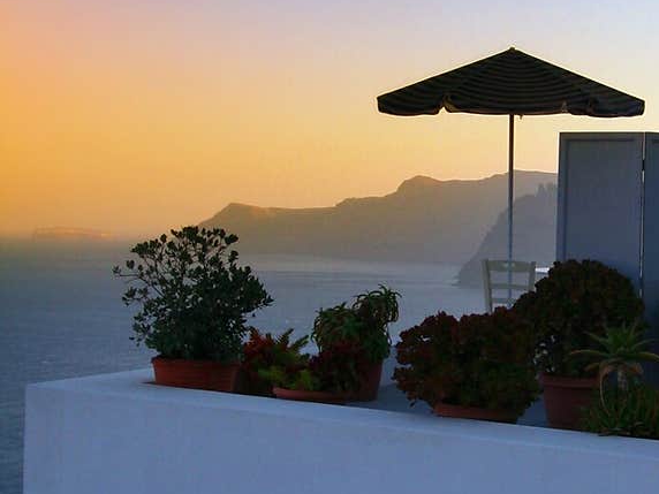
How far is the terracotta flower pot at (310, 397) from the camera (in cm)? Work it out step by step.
Edge pixels: (272, 393), (346, 400)
Actual size ≈ 36.9 cm
Apparent size = √((346 − 272)² + (400 − 393)²) = 74 px
Focal length ≈ 1340 px
Distance from the camera = focal length × actual size ÷ apparent size = 1340 × 36.9 ÷ 74 = 668.2 cm
